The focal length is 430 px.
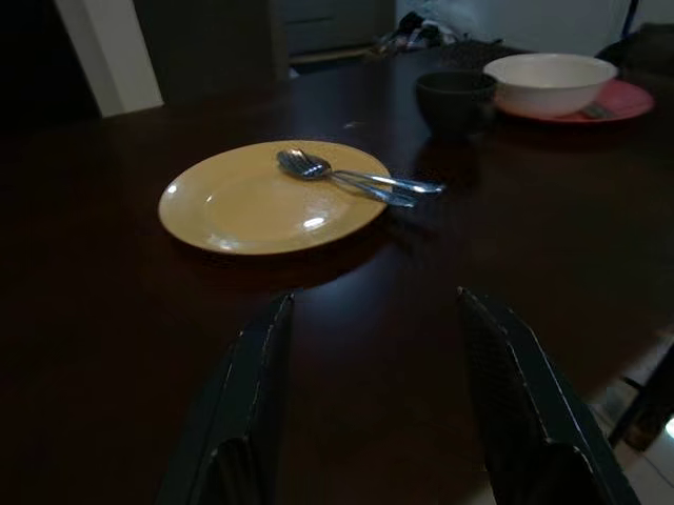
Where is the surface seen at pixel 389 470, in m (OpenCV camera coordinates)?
(0.023, 0.102, 0.197)

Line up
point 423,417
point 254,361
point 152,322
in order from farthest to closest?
1. point 152,322
2. point 423,417
3. point 254,361

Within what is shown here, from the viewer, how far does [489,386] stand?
86mm

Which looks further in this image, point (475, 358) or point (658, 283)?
point (658, 283)

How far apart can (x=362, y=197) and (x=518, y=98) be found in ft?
0.921

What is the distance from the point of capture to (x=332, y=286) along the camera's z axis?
299 mm

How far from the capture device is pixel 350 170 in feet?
1.402

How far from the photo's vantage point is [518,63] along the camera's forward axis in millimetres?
591

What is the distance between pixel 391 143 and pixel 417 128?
0.057 meters

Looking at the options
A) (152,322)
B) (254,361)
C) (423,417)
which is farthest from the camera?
(152,322)

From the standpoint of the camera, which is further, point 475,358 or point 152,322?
point 152,322

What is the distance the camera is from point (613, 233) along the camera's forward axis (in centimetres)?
33.6

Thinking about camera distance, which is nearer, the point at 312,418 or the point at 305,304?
the point at 312,418

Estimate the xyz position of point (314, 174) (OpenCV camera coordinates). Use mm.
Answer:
(-26, -77, 424)

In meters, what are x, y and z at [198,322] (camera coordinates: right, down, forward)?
(-0.094, 0.047, 0.281)

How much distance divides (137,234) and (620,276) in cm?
37.2

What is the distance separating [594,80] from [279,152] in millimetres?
422

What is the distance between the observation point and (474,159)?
17.78 inches

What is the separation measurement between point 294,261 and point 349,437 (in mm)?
143

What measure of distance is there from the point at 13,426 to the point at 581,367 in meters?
0.311

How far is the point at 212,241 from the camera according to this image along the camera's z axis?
34.0cm

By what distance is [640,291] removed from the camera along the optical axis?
28.2cm

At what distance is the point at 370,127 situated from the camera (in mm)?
541
